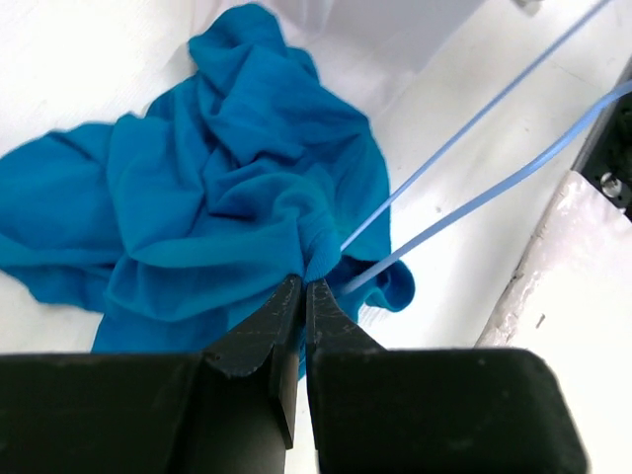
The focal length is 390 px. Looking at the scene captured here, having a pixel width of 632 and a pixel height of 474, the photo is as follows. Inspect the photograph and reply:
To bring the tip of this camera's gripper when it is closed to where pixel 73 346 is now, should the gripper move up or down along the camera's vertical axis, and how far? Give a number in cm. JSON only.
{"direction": "down", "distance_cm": 6.9}

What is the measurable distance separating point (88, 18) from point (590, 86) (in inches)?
21.42

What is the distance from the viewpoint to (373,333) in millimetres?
380

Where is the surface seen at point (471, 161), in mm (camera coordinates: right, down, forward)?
(165, -88, 417)

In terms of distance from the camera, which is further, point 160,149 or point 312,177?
point 312,177

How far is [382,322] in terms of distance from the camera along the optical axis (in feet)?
1.255

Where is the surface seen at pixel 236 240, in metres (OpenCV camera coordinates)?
(-0.049, -0.001, 0.228)

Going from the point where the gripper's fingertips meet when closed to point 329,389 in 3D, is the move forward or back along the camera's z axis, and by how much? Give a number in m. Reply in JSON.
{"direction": "back", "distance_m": 0.117}

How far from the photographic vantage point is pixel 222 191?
0.292 metres

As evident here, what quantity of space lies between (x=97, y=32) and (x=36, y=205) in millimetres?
163

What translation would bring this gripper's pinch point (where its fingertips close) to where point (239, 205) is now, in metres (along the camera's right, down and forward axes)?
(-0.052, -0.043, 0.131)

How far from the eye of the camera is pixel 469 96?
420mm

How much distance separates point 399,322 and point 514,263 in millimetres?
152

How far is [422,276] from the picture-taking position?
39.5 centimetres

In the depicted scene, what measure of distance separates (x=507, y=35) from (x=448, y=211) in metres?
0.220

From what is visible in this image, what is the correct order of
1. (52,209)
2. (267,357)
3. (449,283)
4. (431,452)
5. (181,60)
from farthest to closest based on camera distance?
(449,283) > (181,60) > (52,209) > (267,357) > (431,452)

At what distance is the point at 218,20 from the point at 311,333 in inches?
12.41

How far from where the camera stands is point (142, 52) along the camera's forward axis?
337 millimetres

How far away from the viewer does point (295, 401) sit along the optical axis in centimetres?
10.1

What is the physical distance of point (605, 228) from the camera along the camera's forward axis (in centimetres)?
45.6

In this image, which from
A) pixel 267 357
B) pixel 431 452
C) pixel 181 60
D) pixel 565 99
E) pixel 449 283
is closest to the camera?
pixel 431 452

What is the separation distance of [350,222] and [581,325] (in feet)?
1.049

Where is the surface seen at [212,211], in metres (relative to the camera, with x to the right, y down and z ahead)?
(-0.078, -0.023, 0.283)

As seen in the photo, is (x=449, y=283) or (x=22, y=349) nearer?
(x=22, y=349)

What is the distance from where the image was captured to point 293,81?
32.3 centimetres

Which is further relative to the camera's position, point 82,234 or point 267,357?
point 82,234

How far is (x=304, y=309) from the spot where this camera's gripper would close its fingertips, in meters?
0.019
